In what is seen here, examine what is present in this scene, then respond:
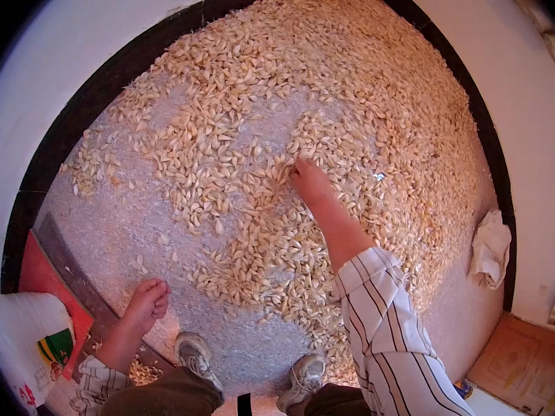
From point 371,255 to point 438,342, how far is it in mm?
929

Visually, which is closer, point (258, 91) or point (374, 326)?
point (374, 326)

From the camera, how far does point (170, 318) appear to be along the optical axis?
0.41 meters

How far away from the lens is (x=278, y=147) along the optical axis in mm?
461

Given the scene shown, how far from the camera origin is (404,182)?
531 mm

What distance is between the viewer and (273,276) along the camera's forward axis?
1.525 feet

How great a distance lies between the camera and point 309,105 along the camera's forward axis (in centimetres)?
47.1

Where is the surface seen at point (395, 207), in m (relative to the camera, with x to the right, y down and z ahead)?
(0.315, -0.004, 0.507)

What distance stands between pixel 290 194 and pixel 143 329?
0.41 meters

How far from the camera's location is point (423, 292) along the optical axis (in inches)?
20.38

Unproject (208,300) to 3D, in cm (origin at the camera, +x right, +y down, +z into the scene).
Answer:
(-15.8, 20.3, 42.8)

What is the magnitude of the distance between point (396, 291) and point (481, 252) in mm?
895

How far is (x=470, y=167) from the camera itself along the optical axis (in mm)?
633

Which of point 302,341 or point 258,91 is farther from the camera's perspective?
point 302,341

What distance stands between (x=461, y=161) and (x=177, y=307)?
3.609ft

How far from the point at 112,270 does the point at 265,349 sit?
43.2 centimetres

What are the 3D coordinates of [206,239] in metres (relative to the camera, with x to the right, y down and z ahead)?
(-0.150, 0.066, 0.430)

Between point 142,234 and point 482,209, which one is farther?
point 482,209

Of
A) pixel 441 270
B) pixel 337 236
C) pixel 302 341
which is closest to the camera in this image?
pixel 337 236

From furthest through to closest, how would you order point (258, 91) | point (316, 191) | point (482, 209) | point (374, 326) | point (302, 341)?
point (482, 209) > point (302, 341) > point (258, 91) > point (316, 191) > point (374, 326)

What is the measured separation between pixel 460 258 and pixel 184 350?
41.51 inches

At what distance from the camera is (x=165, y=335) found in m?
0.41

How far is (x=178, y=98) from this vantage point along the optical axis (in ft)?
1.32
